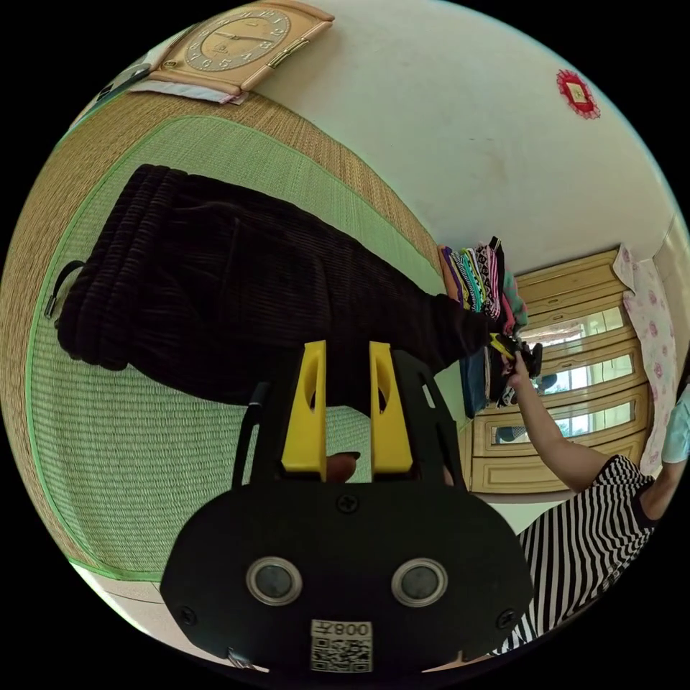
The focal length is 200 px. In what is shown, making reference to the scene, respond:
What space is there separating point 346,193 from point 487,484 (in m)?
2.623

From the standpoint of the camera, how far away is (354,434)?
12.14 inches

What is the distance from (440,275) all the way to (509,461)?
1.906m

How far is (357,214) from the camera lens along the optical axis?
48.7 centimetres

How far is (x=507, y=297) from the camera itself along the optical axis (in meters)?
1.158

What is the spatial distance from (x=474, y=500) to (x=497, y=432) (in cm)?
221.6

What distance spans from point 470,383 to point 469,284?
547 mm

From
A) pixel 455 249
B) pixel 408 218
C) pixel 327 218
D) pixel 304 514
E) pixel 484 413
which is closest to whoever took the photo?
pixel 304 514

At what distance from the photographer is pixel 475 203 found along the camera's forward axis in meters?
0.789

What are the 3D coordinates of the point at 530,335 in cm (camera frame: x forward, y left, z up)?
(135.8, -160.2, 15.1)

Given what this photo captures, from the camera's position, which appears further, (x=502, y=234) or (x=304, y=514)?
(x=502, y=234)

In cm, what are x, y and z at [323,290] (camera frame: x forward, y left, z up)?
(31.5, 4.2, 9.9)

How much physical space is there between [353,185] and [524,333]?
5.876 ft

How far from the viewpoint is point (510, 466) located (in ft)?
4.714

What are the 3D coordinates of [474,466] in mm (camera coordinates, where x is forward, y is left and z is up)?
(1699, -1335, -1215)

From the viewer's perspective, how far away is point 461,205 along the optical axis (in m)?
0.830

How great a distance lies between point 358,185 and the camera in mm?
536

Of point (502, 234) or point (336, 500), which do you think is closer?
point (336, 500)

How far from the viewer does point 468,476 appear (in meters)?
1.724

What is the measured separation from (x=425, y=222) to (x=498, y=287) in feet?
1.826

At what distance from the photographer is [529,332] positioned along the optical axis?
1.358 metres

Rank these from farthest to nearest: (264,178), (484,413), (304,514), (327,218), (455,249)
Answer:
1. (484,413)
2. (455,249)
3. (327,218)
4. (264,178)
5. (304,514)

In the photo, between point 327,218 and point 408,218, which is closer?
point 327,218
